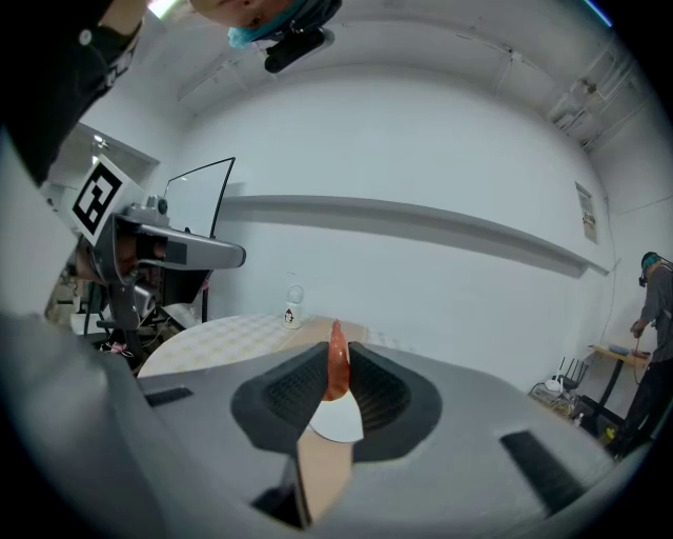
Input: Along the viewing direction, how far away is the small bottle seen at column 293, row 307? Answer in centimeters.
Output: Somewhere near 72.7 cm.
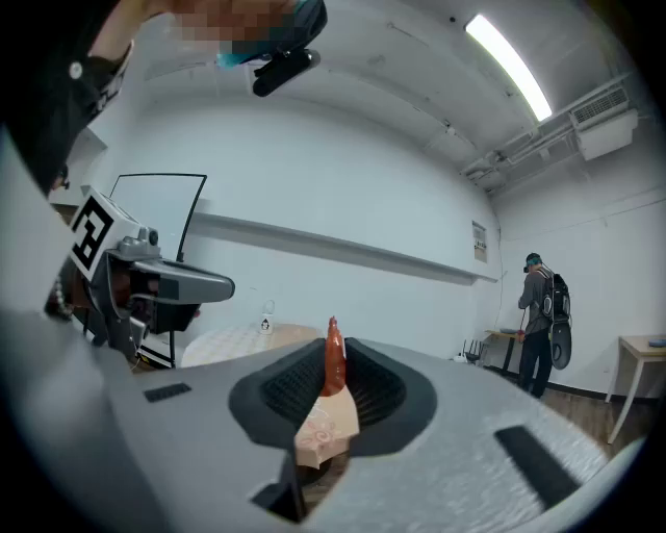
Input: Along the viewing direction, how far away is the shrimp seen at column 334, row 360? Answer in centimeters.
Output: Somewhere near 10.1 cm.
